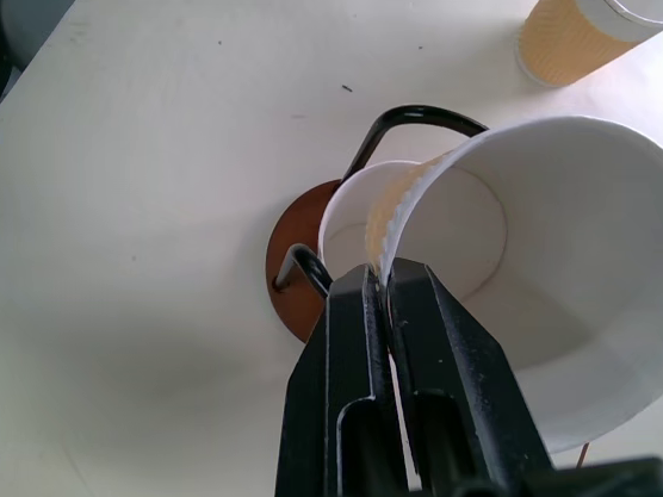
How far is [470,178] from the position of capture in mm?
156

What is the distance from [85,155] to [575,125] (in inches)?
9.41

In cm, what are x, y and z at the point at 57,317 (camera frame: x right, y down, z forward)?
(-13.5, 3.4, 23.2)

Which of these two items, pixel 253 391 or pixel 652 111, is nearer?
pixel 253 391

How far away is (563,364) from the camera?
0.394 ft

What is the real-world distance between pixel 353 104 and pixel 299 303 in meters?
0.125

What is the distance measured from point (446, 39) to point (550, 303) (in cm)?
22.7

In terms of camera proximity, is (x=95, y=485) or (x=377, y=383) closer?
(x=377, y=383)

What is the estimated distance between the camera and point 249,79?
0.898 feet

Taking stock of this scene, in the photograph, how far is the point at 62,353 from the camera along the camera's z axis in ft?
0.756

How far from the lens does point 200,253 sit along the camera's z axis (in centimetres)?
25.0

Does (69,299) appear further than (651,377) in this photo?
Yes

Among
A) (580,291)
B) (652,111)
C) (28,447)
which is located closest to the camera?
(580,291)

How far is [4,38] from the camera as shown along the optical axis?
0.277 meters

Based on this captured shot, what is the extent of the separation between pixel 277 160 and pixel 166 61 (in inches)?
3.25

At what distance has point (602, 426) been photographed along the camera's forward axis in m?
0.101

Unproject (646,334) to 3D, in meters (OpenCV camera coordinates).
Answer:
(0.073, 0.020, 0.106)

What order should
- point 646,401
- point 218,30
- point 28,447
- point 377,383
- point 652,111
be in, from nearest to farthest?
point 377,383
point 646,401
point 28,447
point 218,30
point 652,111

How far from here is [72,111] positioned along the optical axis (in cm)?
25.1

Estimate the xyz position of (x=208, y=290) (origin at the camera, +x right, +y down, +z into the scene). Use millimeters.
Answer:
(-64, 22, 248)

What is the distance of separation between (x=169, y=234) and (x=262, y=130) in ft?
0.256

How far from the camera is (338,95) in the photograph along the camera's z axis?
11.16 inches

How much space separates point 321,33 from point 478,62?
0.348 ft
